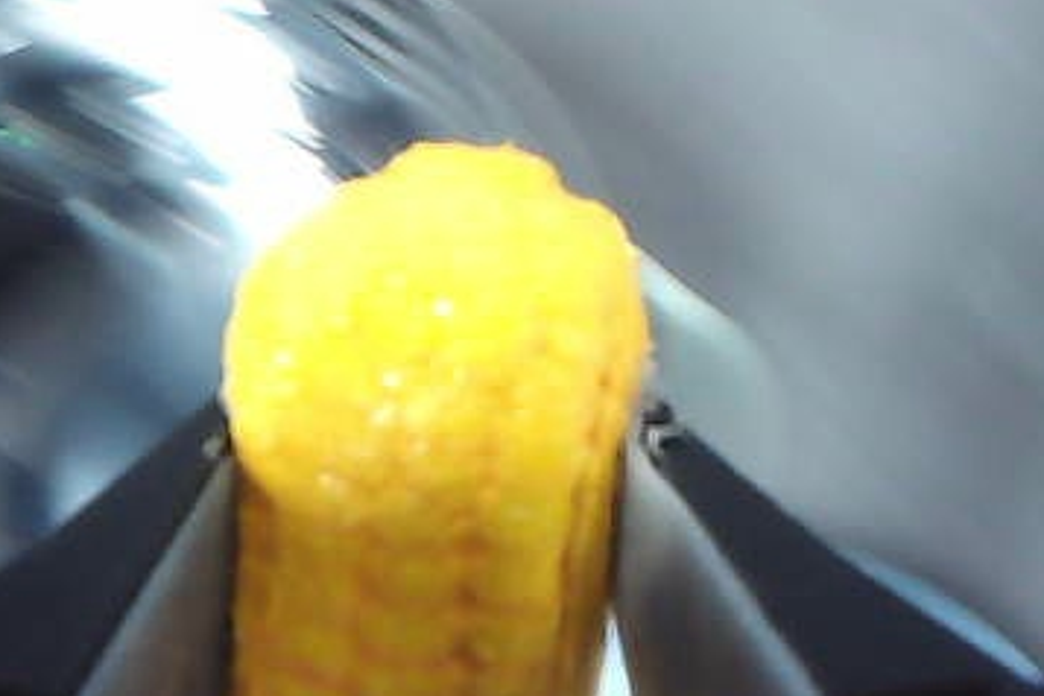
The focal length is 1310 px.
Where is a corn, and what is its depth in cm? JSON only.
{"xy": [437, 352], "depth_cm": 10.5}
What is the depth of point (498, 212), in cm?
11.7
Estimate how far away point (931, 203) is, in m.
0.43
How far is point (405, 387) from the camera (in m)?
0.10
